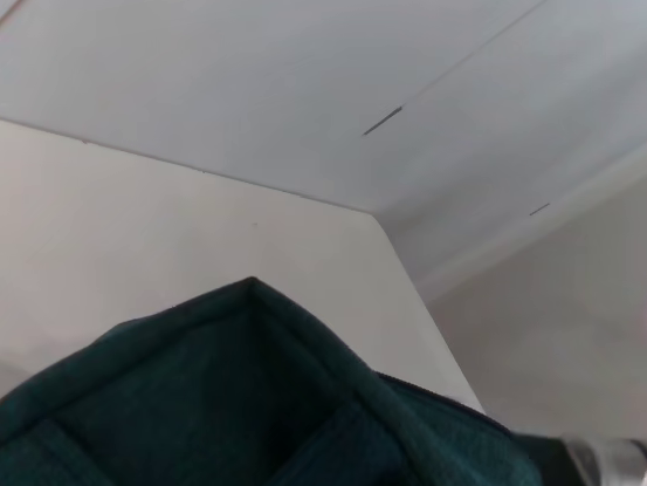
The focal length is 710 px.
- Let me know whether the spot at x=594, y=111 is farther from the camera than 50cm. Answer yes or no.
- yes
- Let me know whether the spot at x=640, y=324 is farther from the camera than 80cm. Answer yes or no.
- yes
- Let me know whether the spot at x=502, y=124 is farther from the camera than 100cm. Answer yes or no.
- no
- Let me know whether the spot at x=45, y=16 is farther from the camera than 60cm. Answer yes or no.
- no
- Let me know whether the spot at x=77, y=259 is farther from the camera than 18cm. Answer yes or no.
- yes
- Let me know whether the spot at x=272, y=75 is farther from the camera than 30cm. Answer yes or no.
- yes
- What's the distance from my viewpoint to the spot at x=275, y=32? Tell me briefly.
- 47.8cm.
